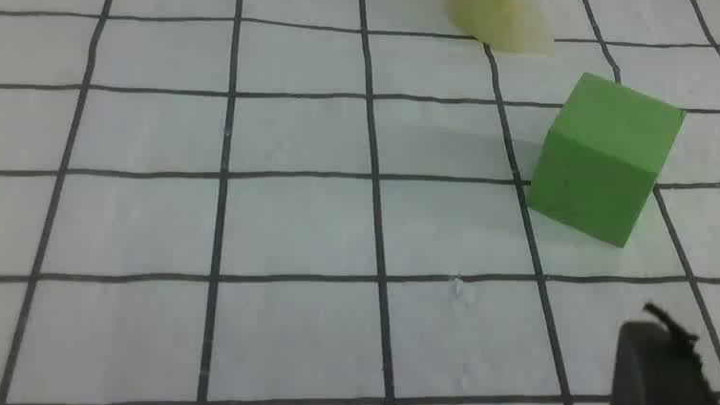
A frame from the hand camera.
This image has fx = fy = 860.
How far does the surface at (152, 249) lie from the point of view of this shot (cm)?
around 25.3 cm
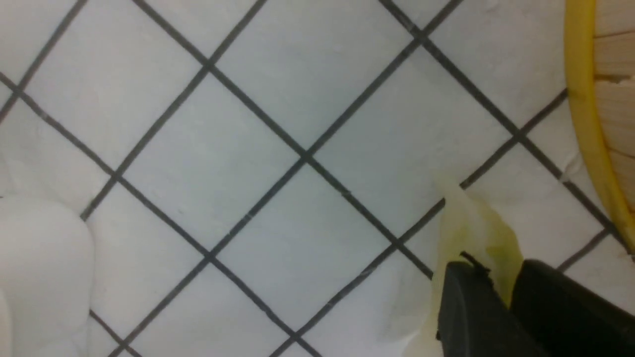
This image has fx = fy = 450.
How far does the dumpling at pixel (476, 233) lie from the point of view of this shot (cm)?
around 12.4 cm
